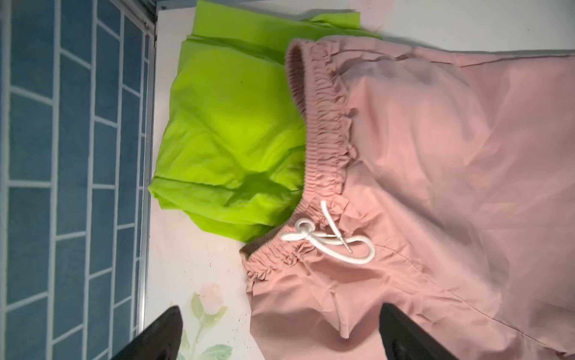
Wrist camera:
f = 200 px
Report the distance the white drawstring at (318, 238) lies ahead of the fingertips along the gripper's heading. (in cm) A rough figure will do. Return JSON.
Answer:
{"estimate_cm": 11}
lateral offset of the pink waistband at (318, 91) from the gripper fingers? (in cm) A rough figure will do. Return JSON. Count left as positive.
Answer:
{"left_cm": -4}
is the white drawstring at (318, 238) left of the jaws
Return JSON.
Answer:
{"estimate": false}
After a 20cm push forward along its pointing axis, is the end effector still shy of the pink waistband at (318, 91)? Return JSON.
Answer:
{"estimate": false}
